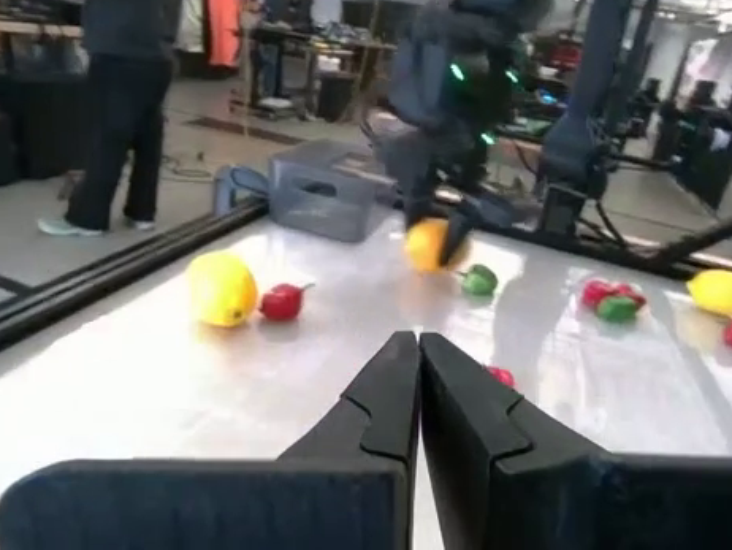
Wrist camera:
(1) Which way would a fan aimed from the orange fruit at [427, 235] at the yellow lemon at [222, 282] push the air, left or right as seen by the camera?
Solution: left
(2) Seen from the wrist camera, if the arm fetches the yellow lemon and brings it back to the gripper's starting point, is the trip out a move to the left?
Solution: yes
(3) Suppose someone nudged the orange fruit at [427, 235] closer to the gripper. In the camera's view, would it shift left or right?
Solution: left
